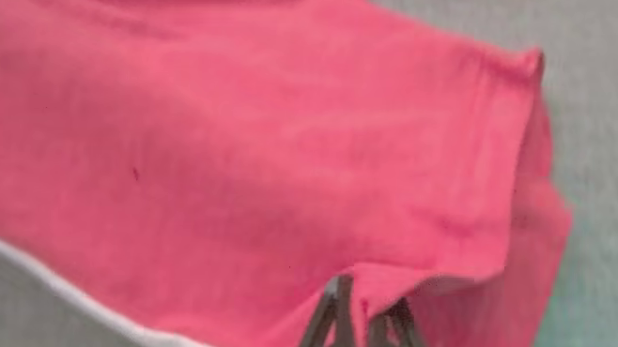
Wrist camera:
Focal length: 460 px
1. At what distance from the camera does the garment @ x=177, y=140 appear in cm?
14.4
2. Which is farther away in this picture, the spot at x=600, y=329 or the spot at x=326, y=103?
spot at x=326, y=103
3. What distance separates the spot at x=471, y=202 from the camera in cm?
13.4
4. Is the distance from the camera to the spot at x=562, y=265 smaller than the distance from the camera to the spot at x=283, y=103? (yes/no)
yes
